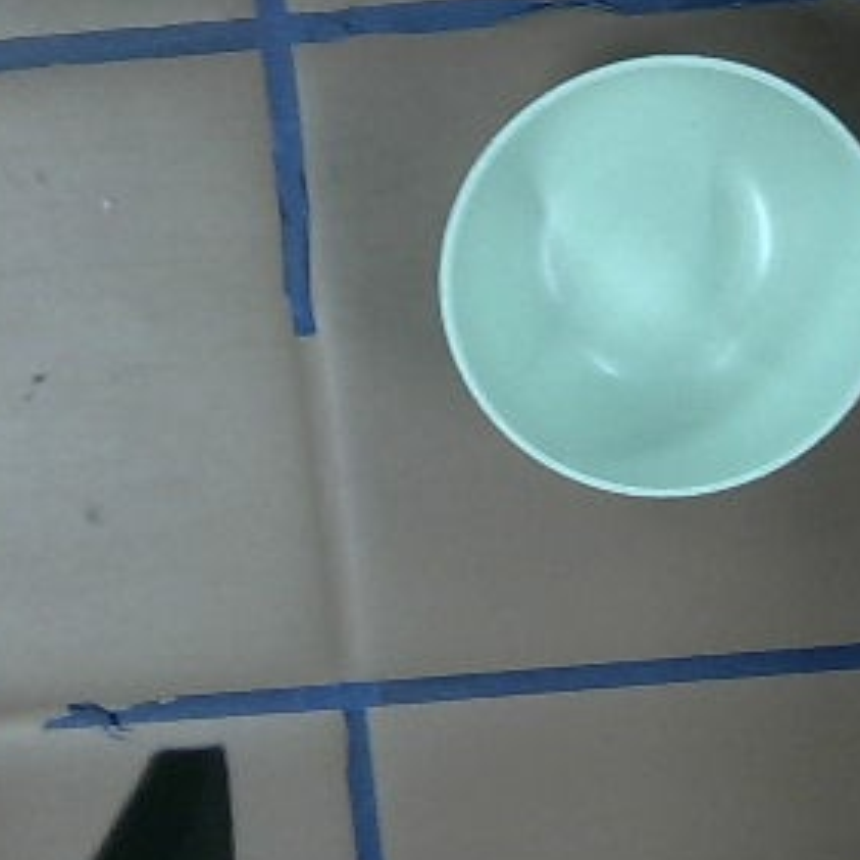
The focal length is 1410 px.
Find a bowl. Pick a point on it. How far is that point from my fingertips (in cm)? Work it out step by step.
Where the fingertips would meet: at (659, 785), depth ≈ 16.0 cm
Bowl: at (671, 246), depth ≈ 43.8 cm
Forward = object depth - fingertip depth = 43.8 - 16.0 = 27.8 cm
Right of the fingertips ≈ 2.3 cm
Down from the fingertips ≈ -6.2 cm
Total distance = √(forward² + right² + down²) = √(27.8² + 2.3² + (-6.2)²) = 28.6 cm
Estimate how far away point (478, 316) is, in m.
0.446
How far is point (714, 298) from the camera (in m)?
0.445
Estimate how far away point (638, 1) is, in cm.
42.9
